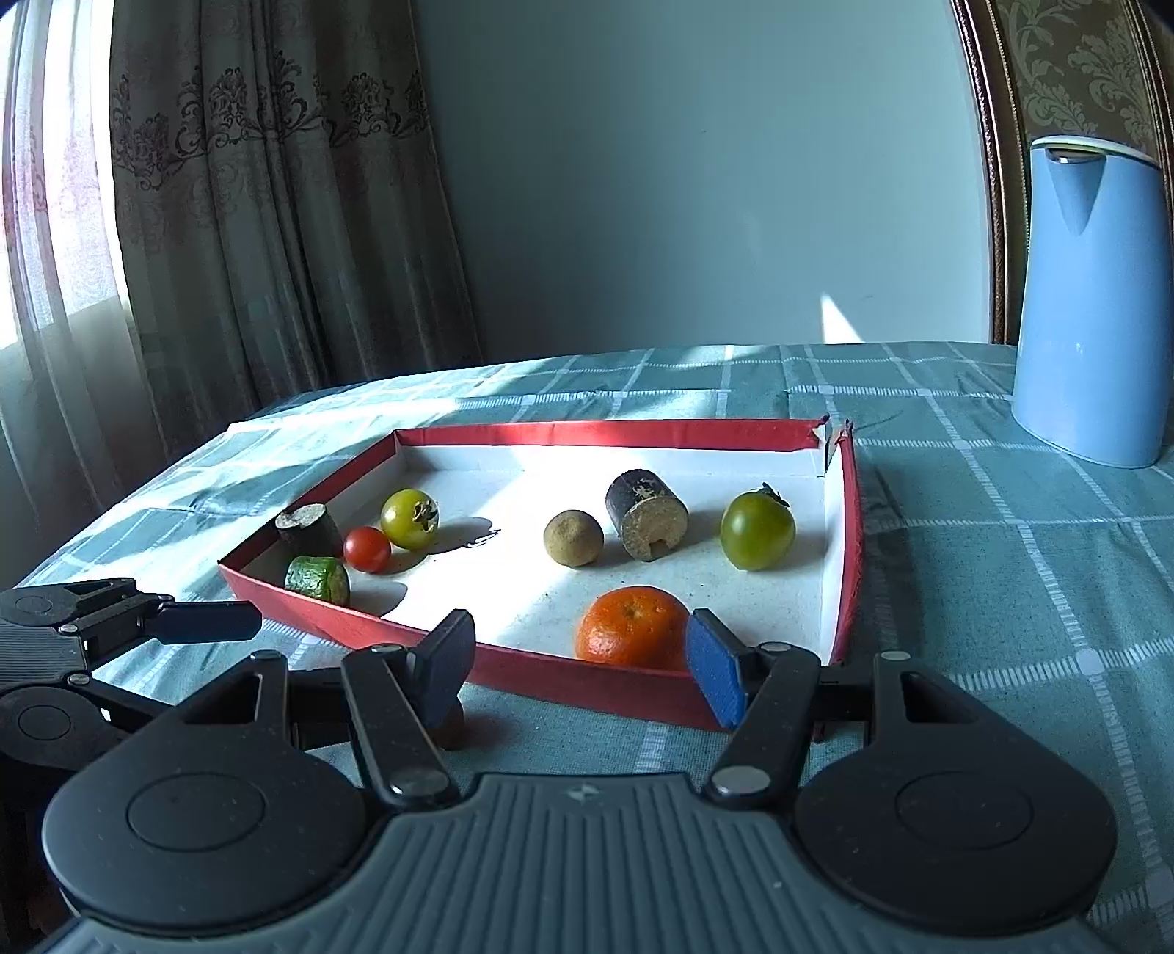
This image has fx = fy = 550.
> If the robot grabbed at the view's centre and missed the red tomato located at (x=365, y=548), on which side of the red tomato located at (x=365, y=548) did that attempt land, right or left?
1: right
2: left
1
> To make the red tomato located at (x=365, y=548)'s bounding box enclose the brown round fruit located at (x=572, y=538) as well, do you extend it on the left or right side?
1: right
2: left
1
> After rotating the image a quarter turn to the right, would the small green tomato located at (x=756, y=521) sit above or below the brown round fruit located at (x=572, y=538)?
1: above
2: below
2
